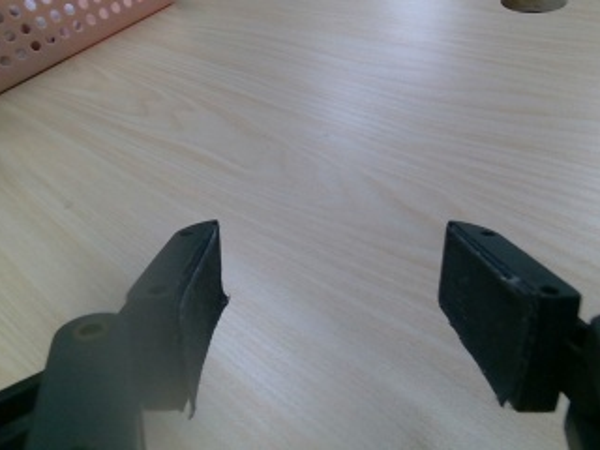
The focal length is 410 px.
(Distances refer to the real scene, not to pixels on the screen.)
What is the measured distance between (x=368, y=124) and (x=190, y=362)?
0.211 meters

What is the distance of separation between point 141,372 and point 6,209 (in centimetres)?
24.0

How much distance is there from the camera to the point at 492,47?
298 millimetres

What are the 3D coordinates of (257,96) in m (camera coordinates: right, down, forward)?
(-0.031, -0.094, 0.296)

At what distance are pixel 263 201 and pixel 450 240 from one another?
5.46 inches

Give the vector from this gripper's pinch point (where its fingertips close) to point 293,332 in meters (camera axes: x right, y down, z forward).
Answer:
(-0.010, 0.038, 0.056)

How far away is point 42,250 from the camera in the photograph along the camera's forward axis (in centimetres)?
22.1

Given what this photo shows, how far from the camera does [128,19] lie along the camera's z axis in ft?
1.409

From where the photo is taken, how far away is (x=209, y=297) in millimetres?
89

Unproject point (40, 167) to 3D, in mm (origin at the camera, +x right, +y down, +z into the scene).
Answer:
(-178, -39, 275)

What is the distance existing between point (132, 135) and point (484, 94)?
0.239m

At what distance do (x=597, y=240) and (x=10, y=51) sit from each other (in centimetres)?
45.8

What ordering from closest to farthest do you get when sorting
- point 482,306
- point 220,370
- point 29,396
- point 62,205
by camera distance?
1. point 29,396
2. point 482,306
3. point 220,370
4. point 62,205

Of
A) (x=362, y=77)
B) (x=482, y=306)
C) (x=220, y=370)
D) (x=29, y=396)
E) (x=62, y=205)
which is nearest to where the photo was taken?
(x=29, y=396)

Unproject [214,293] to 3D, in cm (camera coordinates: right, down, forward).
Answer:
(-2.0, 1.6, 9.5)

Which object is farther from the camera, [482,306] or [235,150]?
[235,150]

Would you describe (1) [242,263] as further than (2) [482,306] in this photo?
Yes

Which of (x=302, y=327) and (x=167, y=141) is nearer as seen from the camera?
(x=302, y=327)

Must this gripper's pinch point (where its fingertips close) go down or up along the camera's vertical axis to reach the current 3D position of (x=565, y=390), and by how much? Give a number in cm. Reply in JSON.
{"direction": "down", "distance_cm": 2.3}

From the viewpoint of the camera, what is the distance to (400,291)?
0.174 meters

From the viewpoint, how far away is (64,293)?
0.652 feet

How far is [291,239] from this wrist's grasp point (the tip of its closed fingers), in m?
0.090

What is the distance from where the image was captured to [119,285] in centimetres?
19.7

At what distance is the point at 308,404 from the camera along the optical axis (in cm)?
14.8

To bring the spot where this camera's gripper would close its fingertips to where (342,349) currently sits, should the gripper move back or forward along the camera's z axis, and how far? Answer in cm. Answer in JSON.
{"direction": "forward", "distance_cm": 4.8}

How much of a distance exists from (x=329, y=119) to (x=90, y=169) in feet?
0.523

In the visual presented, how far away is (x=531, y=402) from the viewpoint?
0.242 feet
